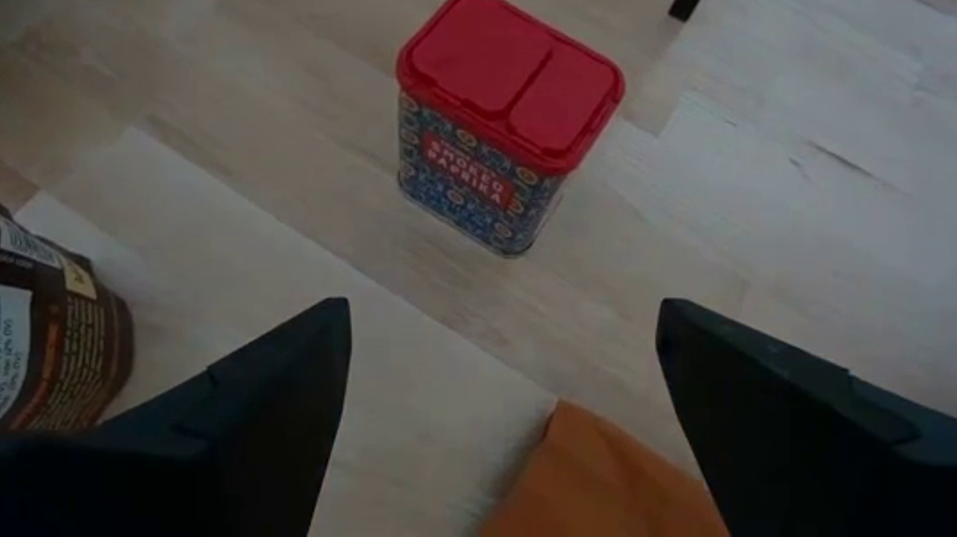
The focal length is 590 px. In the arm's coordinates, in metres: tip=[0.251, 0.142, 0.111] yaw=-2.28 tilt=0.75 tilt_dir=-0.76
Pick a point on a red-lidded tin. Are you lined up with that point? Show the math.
Red-lidded tin: at (511, 93)
Going straight down, the gripper lands at: (465, 389)
Gap right in the picture ≈ 0.010 m
Gap up in the picture ≈ 0.081 m
Picture right, in the arm's axes = (cos(yaw), sin(yaw)) = (cos(-2.28), sin(-2.28)) = (-0.651, -0.759)
Picture up, in the arm's axes = (-sin(yaw), cos(yaw)) = (0.759, -0.651)
Move = gap right × picture right + gap up × picture up = 0.010 × (-0.651, -0.759) + 0.081 × (0.759, -0.651) = (0.055, -0.060) m
Target = tip + move = (0.251, 0.142) + (0.055, -0.060) = (0.306, 0.082) m
Distance to move = √(0.055² + (-0.060)²) = 0.081 m
Lined up (within 0.02 m)? 0.081 ≥ 0.02, so no
